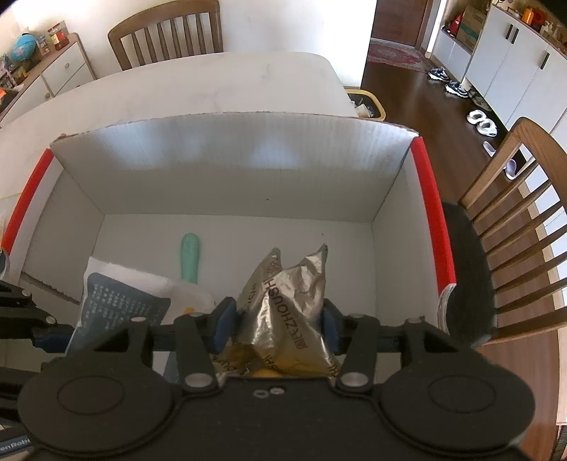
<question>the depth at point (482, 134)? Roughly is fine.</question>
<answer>approximately 55 inches</answer>
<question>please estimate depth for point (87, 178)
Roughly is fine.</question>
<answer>approximately 7 inches</answer>
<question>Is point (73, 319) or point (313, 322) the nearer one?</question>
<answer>point (313, 322)</answer>
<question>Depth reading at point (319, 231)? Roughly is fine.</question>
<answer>approximately 9 inches</answer>
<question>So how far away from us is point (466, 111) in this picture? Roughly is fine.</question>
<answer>approximately 60 inches</answer>
